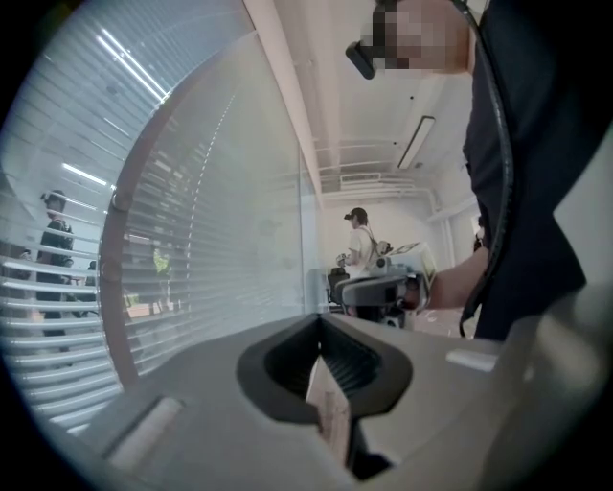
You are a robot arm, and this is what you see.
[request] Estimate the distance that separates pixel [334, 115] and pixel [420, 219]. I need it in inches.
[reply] Approximately 115 inches.
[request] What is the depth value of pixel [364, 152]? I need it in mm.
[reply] Depth: 2532 millimetres.
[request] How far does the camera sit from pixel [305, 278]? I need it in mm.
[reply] The camera is 1173 millimetres from pixel [305, 278].
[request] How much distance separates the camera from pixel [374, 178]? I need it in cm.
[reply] That's 299 centimetres.
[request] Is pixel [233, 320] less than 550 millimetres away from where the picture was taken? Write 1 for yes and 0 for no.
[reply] 1
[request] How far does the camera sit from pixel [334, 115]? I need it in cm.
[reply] That's 178 centimetres.
